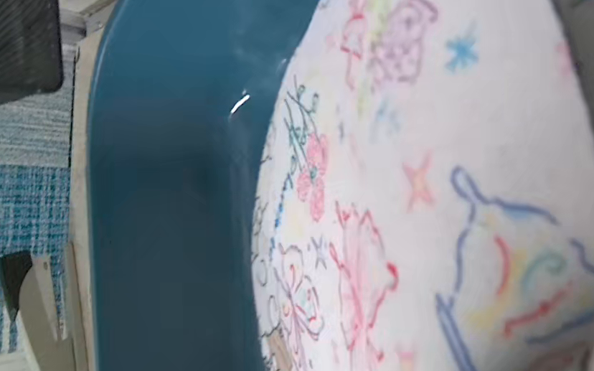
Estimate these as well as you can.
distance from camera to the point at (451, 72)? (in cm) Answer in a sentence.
The point at (451, 72) lies at roughly 8.1 cm from the camera.
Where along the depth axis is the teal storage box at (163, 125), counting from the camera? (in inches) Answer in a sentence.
The estimated depth of the teal storage box at (163, 125) from the camera is 10.3 in.
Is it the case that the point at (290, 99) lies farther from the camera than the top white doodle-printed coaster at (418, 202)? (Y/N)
Y.
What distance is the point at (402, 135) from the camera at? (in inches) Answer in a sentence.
The distance from the camera to the point at (402, 135) is 3.7 in.
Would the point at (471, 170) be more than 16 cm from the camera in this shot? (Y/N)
N.
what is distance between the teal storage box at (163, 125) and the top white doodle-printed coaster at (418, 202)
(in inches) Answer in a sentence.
As the crow flies, the teal storage box at (163, 125) to the top white doodle-printed coaster at (418, 202) is 7.8 in.
